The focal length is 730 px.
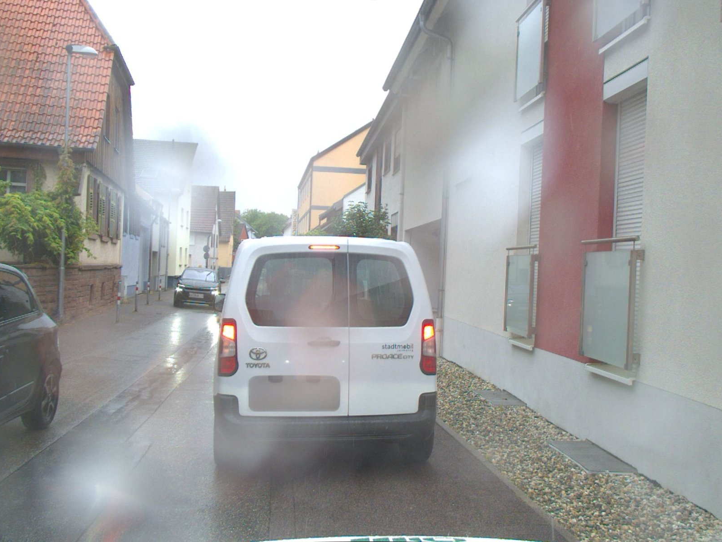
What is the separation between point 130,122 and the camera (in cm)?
2624

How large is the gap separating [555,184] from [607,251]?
60.4 inches

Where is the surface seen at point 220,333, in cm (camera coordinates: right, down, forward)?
(-104, 44, 542)

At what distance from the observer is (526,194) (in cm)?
942

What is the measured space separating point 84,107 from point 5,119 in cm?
197

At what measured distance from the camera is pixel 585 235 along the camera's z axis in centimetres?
724

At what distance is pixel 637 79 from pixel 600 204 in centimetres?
118

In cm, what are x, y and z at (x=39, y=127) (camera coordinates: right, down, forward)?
(-833, -355, 1902)

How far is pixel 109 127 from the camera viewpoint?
2283 centimetres

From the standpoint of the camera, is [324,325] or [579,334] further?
[579,334]

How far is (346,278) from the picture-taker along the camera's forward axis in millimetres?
5502

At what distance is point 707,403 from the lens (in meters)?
5.03

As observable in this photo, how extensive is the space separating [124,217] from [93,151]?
29.8 feet

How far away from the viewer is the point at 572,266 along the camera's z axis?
24.9 ft

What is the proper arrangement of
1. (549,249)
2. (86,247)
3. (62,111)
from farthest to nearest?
(62,111)
(86,247)
(549,249)

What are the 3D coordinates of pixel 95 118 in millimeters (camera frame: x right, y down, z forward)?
(-7103, -3883, 19572)

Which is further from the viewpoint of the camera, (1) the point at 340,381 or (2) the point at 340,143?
(2) the point at 340,143

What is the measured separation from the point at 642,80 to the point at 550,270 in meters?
2.61

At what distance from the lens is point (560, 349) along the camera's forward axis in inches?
307

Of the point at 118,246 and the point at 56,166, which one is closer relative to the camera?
the point at 56,166

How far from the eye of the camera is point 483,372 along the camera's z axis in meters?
11.0

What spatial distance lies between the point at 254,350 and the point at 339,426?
82cm

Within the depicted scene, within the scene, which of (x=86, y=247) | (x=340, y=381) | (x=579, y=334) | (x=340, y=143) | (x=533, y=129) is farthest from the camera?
(x=340, y=143)
